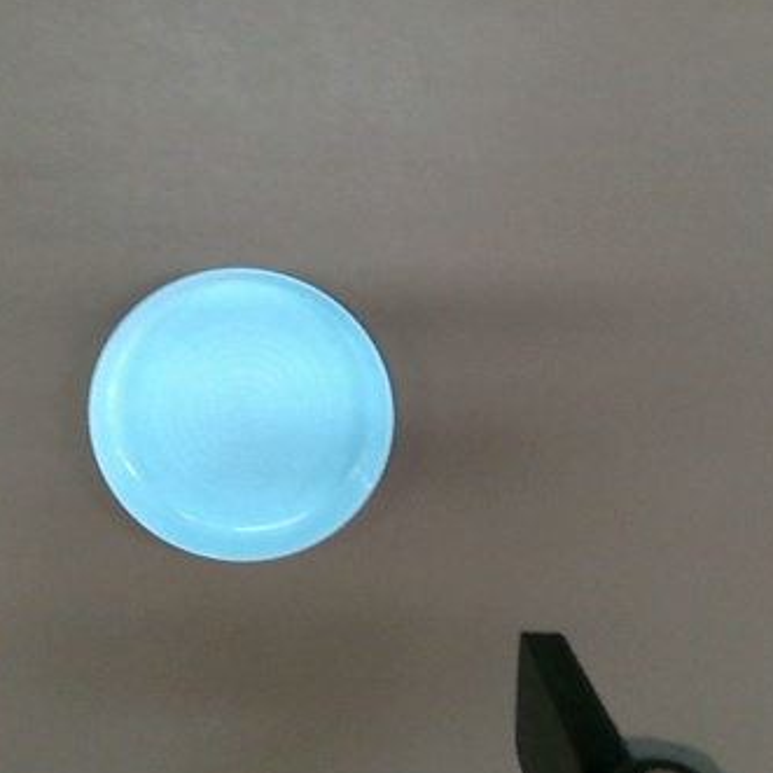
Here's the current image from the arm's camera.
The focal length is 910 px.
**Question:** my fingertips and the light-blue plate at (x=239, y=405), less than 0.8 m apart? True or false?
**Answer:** True.

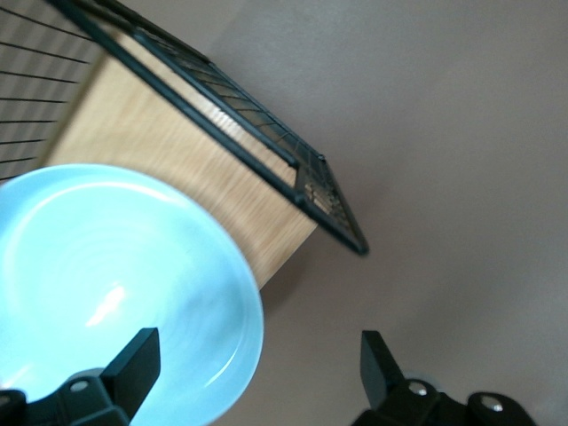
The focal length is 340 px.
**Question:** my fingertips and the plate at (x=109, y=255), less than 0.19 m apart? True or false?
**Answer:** True.

